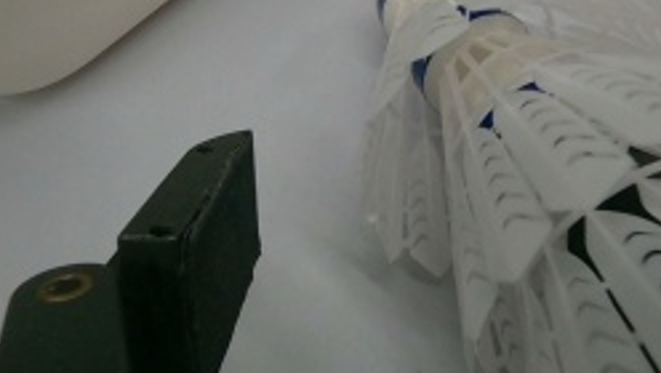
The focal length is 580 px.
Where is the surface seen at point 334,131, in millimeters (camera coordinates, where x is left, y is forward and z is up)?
(-1, 143, 14)

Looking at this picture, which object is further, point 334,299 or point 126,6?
point 126,6

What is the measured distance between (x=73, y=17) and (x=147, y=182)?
1.86 inches

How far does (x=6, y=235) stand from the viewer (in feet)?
0.476

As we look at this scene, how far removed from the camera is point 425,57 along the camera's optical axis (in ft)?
0.361

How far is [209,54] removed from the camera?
164 mm

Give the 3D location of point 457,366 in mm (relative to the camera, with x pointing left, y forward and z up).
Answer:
(-24, 111, -34)

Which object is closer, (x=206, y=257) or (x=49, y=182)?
(x=206, y=257)

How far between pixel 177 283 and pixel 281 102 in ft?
0.282

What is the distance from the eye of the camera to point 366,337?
0.117m

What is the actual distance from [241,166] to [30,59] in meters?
0.090

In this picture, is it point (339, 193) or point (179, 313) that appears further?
point (339, 193)

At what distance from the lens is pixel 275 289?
12.6 cm

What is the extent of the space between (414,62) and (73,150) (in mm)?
95

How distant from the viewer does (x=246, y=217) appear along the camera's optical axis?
0.094 m

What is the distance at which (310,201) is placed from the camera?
13.5cm

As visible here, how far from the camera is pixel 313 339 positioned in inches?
4.69

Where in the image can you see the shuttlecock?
(550, 203)
